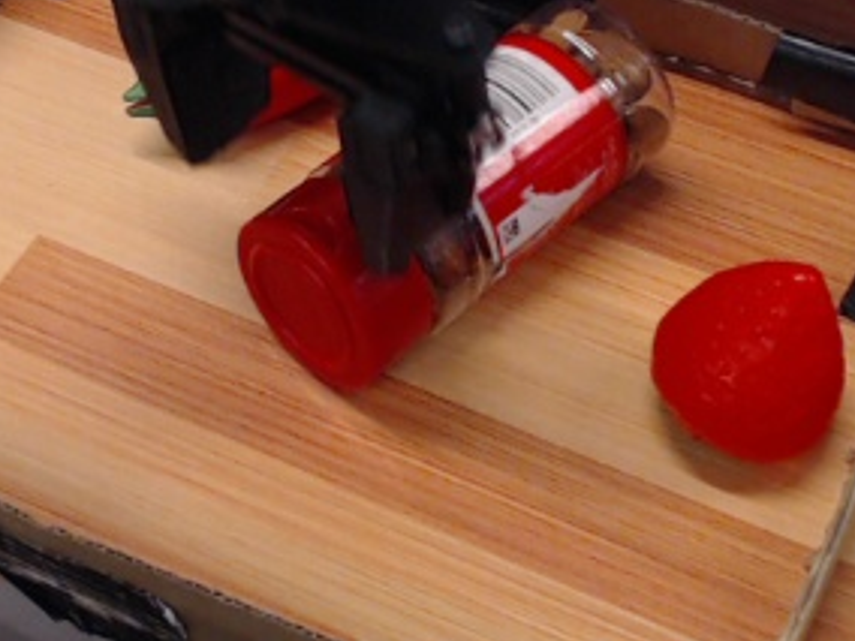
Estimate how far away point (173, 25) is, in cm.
37.7
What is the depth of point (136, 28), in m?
0.377
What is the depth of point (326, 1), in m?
0.336
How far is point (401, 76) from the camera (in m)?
0.335
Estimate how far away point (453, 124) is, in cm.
33.4
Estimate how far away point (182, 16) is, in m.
0.378
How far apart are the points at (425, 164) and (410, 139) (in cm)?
0.9
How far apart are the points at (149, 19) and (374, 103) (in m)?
0.060
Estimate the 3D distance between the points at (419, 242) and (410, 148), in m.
0.040
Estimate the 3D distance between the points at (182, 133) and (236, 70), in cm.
1.8
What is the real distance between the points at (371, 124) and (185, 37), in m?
0.064
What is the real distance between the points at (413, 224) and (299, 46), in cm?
4.4
